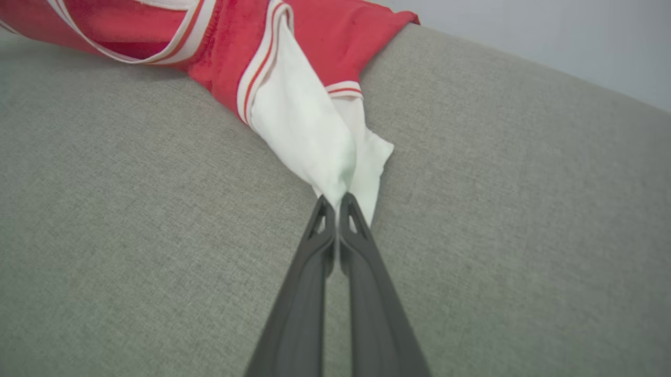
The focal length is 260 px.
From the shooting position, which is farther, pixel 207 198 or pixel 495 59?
pixel 495 59

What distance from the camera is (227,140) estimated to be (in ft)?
0.605

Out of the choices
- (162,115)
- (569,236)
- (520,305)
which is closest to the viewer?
(520,305)

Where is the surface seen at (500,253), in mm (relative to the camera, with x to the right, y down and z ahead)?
(100, 41, 151)

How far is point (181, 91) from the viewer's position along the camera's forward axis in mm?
208

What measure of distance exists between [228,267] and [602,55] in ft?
1.900

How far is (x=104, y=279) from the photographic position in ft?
0.467

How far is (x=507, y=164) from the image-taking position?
0.603ft

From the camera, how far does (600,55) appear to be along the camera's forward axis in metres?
0.370

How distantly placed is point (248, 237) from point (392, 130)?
0.415 feet

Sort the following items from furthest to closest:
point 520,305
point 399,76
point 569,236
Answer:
1. point 399,76
2. point 569,236
3. point 520,305

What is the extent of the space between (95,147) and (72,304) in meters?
0.109

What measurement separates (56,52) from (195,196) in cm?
24.9

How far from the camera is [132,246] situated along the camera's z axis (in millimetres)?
150

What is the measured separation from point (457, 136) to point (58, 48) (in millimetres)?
390

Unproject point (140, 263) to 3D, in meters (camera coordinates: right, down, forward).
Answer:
(-0.113, 0.046, 0.146)

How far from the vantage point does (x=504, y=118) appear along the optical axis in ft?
0.685

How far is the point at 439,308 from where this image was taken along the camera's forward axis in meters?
0.136

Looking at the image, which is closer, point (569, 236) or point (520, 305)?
point (520, 305)

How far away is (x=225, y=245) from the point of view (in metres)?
0.150

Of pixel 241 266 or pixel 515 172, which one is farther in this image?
pixel 515 172

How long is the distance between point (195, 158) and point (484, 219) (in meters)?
0.196

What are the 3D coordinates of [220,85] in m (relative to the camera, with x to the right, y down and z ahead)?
(-0.083, -0.072, 0.185)
